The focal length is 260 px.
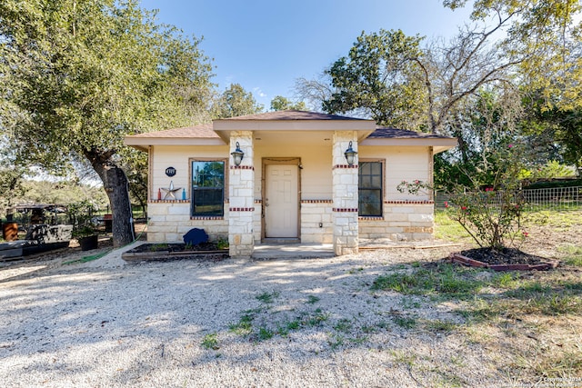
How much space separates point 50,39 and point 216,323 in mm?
8651

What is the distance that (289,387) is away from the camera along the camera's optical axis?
1.83 metres

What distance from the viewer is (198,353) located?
225cm

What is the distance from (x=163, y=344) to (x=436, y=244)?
6.01m

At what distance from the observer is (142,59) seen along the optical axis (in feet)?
28.1

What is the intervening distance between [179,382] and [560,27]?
831 cm

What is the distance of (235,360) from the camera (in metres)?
2.14

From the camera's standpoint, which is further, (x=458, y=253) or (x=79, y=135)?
(x=79, y=135)

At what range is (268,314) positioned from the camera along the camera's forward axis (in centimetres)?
294

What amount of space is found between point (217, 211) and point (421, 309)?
17.8ft

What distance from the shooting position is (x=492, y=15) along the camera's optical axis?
7102mm

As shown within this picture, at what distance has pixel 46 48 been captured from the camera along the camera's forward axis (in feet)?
21.3

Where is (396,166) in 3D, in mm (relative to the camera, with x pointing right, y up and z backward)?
(2846, 739, -7148)

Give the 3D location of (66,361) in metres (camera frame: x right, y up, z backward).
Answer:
(-1.86, -1.39, -2.19)

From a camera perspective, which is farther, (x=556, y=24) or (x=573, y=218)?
(x=573, y=218)

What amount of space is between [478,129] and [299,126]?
1691cm

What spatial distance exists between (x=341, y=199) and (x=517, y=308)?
3.22m

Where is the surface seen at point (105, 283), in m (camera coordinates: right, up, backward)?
(-2.98, -1.45, -4.25)

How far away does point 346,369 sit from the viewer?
2.01 m

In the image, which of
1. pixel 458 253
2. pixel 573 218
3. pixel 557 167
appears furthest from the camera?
pixel 557 167

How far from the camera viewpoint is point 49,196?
2086 cm

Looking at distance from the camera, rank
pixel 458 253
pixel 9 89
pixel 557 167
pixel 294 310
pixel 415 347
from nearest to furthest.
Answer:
1. pixel 415 347
2. pixel 294 310
3. pixel 458 253
4. pixel 9 89
5. pixel 557 167
